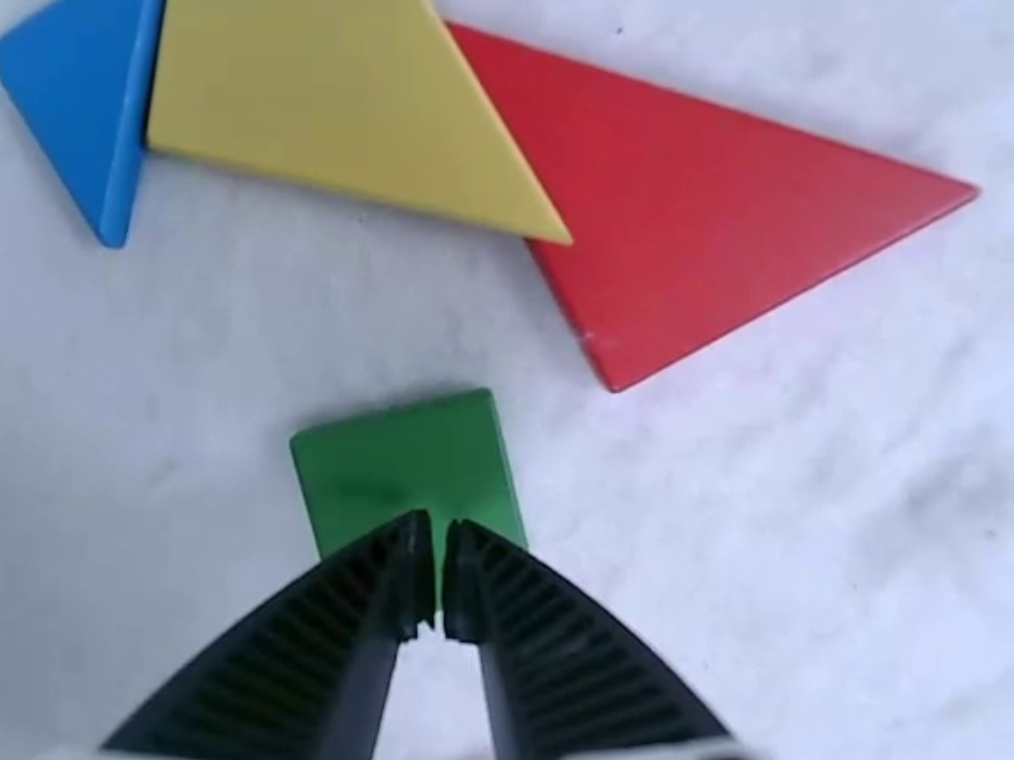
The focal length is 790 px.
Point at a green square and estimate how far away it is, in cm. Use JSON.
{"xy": [404, 471], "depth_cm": 13.5}
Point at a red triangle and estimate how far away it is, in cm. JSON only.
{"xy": [699, 200], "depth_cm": 12.7}
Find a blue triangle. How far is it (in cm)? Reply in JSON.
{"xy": [69, 97], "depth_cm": 12.1}
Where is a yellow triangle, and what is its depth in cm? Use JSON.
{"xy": [332, 106], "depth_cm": 12.0}
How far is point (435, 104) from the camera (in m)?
0.120
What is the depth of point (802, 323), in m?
0.139
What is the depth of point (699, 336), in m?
0.130
